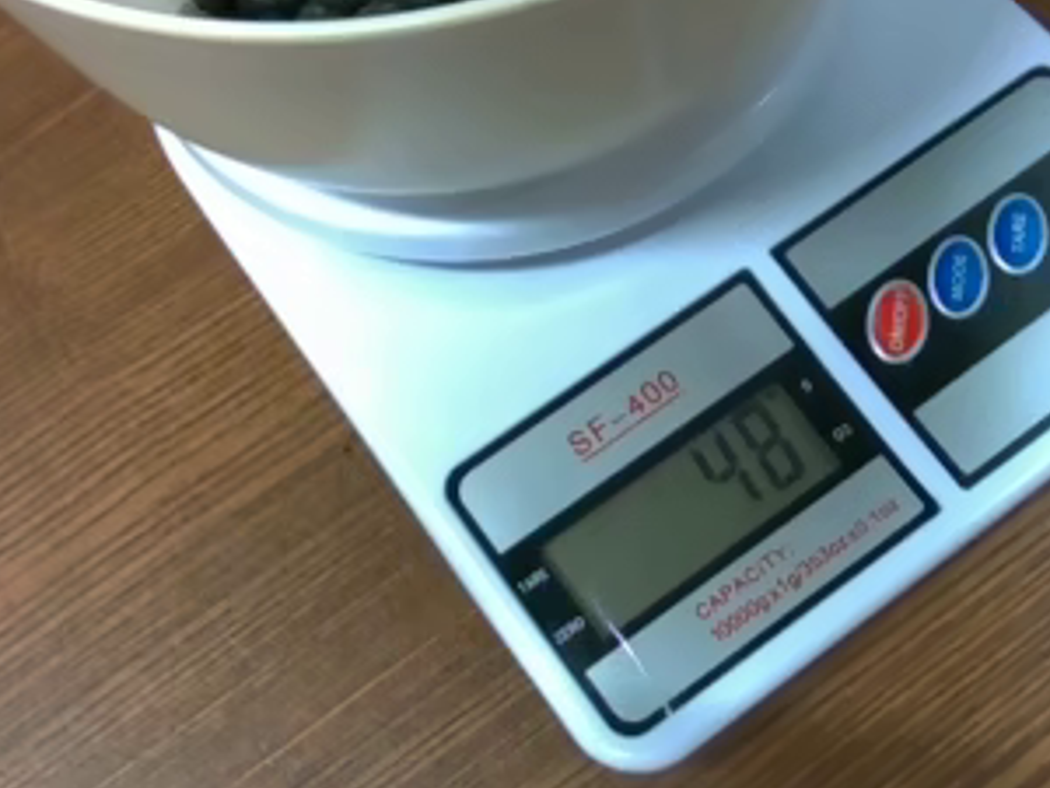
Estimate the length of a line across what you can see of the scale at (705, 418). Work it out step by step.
Real size ~ 15.0 cm
Edge pixels: (387, 472), (1023, 14)
Size in pixels = sqrt((1023 - 387)**2 + (472 - 14)**2) = 784 px
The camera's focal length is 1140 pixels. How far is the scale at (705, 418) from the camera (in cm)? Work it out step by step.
Distance from the camera = focal length * real size / size in pixels = 1140 * 15.0 / 784 = 21.8 cm
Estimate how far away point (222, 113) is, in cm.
15.1
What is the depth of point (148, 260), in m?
0.244
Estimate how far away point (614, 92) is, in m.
0.157
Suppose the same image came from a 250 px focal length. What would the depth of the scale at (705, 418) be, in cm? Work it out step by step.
Distance from the camera = focal length * real size / size in pixels = 250 * 15.0 / 784 = 4.8 cm
